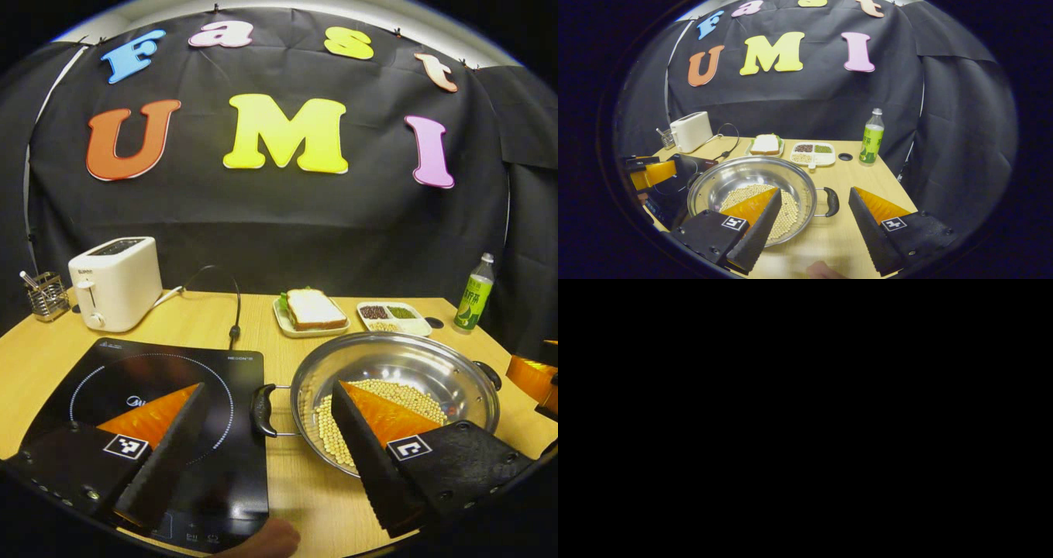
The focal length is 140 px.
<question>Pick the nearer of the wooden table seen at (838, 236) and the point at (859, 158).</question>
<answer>the wooden table seen at (838, 236)</answer>
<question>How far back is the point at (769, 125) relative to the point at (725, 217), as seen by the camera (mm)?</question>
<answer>around 681 millimetres</answer>
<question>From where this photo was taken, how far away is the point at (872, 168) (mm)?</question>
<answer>around 420 millimetres</answer>
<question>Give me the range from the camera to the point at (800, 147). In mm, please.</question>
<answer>around 553 millimetres</answer>
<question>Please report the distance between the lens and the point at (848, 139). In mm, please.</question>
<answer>around 775 millimetres</answer>
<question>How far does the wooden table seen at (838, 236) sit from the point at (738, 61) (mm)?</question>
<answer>around 937 millimetres</answer>
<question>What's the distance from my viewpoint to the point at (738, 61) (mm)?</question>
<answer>around 584 millimetres</answer>
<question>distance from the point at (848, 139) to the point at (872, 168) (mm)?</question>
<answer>around 373 millimetres</answer>
